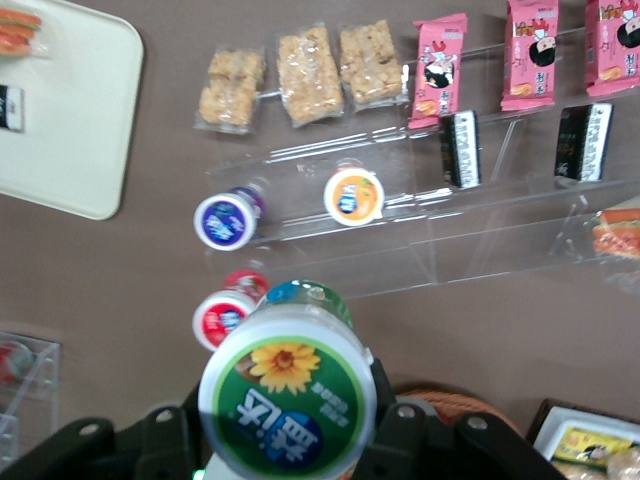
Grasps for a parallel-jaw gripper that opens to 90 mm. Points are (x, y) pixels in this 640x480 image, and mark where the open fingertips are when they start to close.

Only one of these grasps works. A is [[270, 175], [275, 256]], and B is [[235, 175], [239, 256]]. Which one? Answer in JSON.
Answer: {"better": "B", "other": "slips"}

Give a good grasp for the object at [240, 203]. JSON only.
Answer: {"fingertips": [[209, 186], [255, 246]]}

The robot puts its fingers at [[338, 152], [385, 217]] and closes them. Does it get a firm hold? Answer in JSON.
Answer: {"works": true}

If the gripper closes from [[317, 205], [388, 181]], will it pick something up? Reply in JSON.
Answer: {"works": true}

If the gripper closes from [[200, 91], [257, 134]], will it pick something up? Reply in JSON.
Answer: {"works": true}

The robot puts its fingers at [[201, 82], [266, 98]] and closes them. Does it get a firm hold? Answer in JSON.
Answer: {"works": true}

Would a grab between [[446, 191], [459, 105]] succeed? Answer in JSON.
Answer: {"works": true}

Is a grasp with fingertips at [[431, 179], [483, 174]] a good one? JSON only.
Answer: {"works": true}

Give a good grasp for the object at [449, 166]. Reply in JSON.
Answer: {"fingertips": [[456, 191], [457, 106]]}

